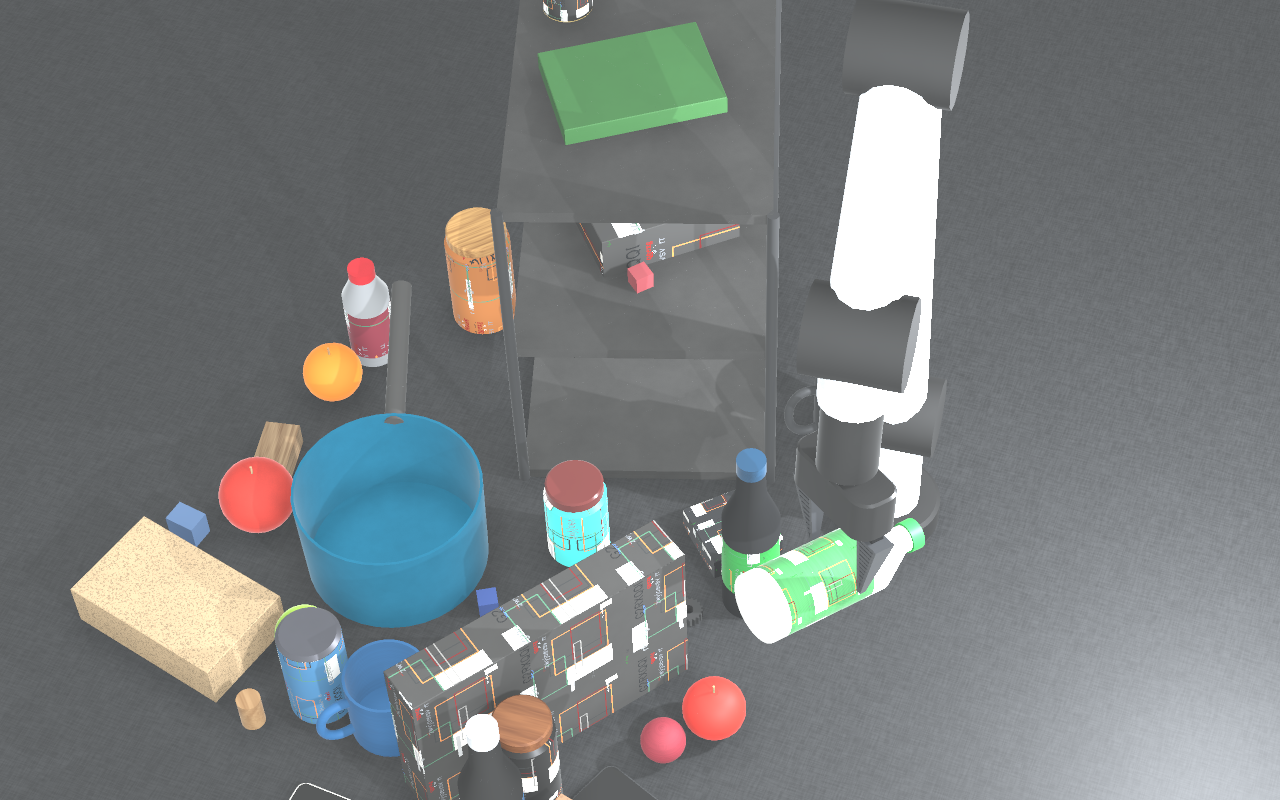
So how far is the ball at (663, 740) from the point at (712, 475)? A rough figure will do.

About 0.4 metres, straight-line.

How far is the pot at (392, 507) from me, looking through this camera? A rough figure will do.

Looks like 2.7 metres.

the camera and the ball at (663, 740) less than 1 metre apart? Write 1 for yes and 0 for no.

0

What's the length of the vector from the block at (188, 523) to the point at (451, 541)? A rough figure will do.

Roughly 0.3 metres in a straight line.

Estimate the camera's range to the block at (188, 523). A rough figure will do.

About 2.7 metres.

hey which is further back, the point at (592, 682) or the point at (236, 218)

The point at (236, 218) lies farther out.

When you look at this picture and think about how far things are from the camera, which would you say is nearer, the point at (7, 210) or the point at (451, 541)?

The point at (451, 541), it seems.

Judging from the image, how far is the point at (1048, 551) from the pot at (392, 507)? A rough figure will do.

The distance is about 0.7 metres.

